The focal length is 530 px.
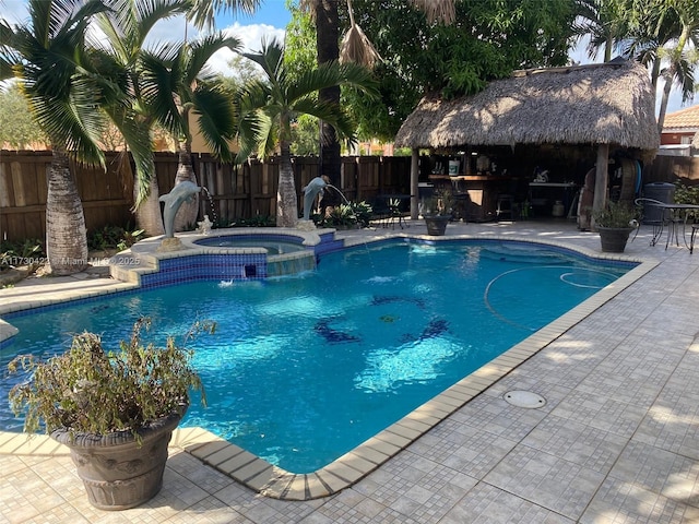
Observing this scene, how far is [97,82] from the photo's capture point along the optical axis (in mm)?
7117

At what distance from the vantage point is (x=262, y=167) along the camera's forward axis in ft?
43.3

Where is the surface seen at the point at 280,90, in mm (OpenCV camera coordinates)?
(-1411, -3499, 10680)

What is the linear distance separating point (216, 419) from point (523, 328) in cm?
386

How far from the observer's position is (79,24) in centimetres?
710

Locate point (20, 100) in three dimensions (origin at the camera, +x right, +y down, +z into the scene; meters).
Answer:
(-13.14, -6.43, 20.95)

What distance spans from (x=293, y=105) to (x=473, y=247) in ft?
16.3

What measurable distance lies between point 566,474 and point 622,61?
13.5 meters

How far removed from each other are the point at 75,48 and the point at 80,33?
212 mm

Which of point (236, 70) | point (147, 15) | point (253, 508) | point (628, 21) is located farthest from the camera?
point (236, 70)

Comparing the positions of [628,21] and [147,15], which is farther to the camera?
[628,21]

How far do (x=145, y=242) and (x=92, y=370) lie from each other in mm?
7498

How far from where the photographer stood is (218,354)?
18.4 feet

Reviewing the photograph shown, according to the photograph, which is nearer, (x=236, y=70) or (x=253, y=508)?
(x=253, y=508)

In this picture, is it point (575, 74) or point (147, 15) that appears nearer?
point (147, 15)

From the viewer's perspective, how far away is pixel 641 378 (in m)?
4.29

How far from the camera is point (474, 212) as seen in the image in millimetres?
14750

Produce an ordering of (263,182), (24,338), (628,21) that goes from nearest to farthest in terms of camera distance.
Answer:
(24,338) → (263,182) → (628,21)

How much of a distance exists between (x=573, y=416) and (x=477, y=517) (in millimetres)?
1414

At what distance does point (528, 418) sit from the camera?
3617 millimetres

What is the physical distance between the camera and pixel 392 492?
111 inches

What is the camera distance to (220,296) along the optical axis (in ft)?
25.7

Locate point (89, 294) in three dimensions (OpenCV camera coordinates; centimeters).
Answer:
(-359, 44, 723)
